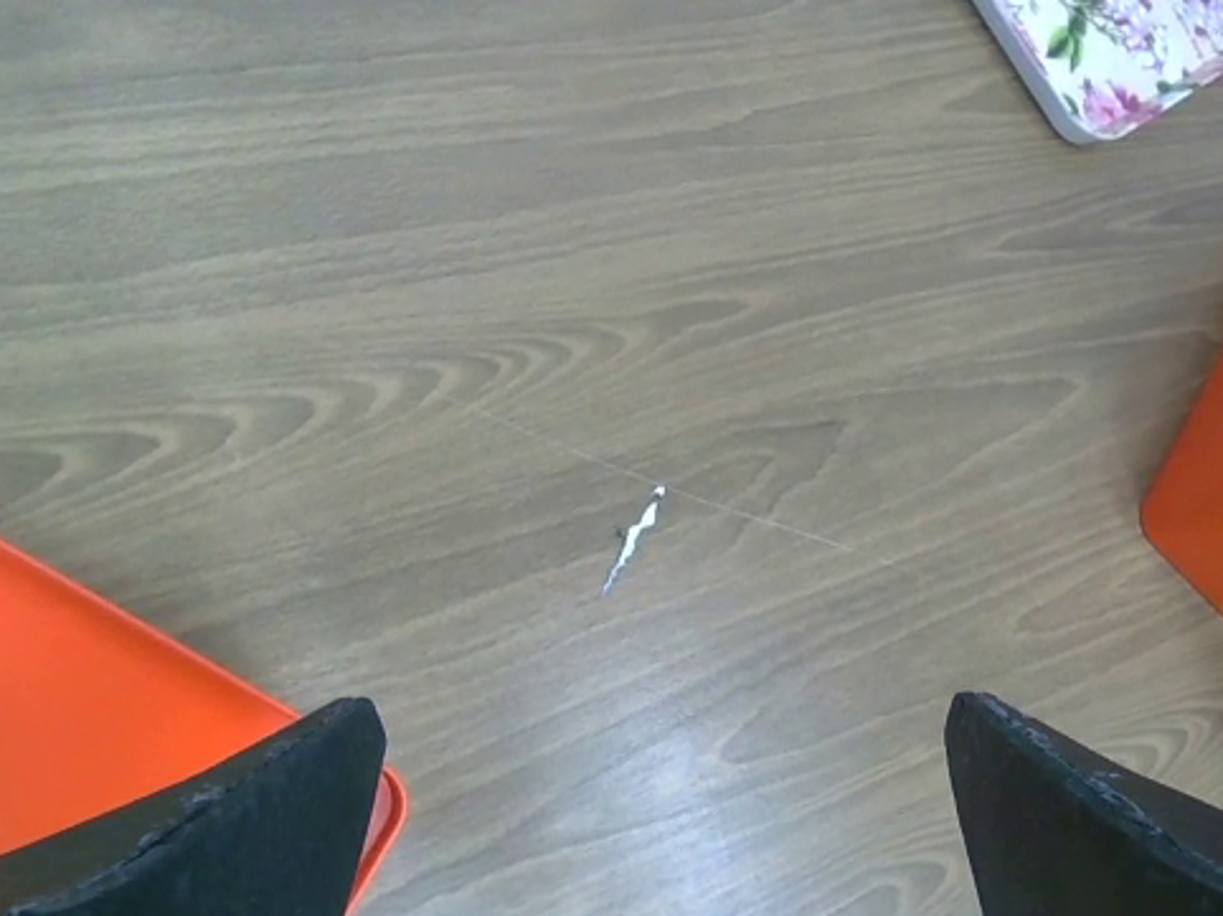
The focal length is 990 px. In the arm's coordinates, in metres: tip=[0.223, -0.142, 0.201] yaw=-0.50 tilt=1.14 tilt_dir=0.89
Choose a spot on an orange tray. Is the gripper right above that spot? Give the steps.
Orange tray: at (3, 699)
Where the gripper would land: (452, 779)
Error right in the image ≈ -0.128 m
Error up in the image ≈ 0.021 m
Image right, in the arm's axes = (cos(yaw), sin(yaw)) = (cos(-0.50), sin(-0.50)) = (0.878, -0.479)
Image up, in the arm's axes = (-sin(yaw), cos(yaw)) = (0.479, 0.878)
Move = error right × image right + error up × image up = -0.128 × (0.878, -0.479) + 0.021 × (0.479, 0.878) = (-0.102, 0.080) m
Goal = tip + move = (0.223, -0.142) + (-0.102, 0.080) = (0.121, -0.062) m
Length of the move = √((-0.102)² + 0.080²) = 0.130 m
Lined up (within 0.02 m)? 0.130 ≥ 0.02, so no
